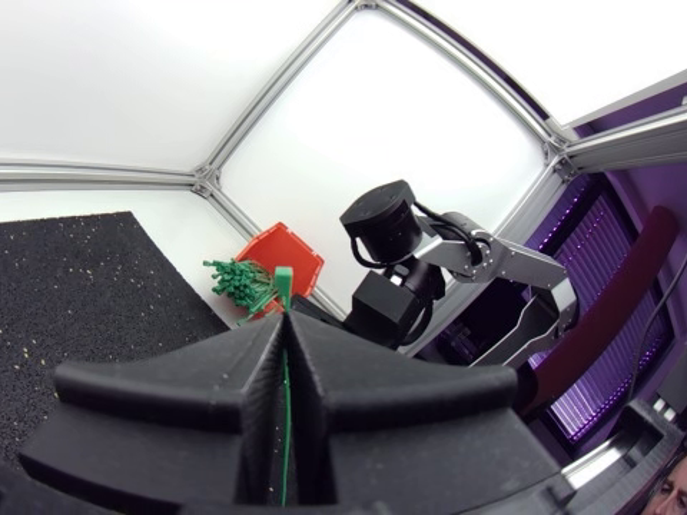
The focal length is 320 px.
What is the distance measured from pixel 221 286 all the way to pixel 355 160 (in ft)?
1.656

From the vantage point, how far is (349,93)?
0.785 m

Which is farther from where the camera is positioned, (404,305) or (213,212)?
(213,212)

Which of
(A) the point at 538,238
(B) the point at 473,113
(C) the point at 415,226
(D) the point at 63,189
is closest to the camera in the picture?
(C) the point at 415,226

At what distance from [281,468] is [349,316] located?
0.825 feet

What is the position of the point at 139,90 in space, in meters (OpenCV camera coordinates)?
(-0.364, -0.307, 0.451)

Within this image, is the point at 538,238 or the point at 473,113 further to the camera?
the point at 538,238

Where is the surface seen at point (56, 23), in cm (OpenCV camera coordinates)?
(-35.9, -30.7, 20.9)

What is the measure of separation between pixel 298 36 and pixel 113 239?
2.247ft

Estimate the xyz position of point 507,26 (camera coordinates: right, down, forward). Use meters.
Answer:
(0.376, -0.464, 0.492)

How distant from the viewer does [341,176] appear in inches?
32.66

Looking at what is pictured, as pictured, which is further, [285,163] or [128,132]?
[285,163]

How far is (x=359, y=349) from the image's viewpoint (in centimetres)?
6.8

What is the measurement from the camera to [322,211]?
85.2 cm

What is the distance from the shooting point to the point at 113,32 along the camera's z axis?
305mm

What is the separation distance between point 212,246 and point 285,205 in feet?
0.830

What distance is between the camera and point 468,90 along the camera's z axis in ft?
2.425

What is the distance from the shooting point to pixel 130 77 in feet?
1.340

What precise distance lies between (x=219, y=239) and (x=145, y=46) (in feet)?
1.560

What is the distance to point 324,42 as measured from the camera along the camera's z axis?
0.757 meters

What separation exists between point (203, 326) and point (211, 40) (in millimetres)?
544

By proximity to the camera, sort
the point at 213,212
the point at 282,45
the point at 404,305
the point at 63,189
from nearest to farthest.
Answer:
1. the point at 404,305
2. the point at 63,189
3. the point at 282,45
4. the point at 213,212

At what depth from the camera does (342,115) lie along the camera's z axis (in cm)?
79.9
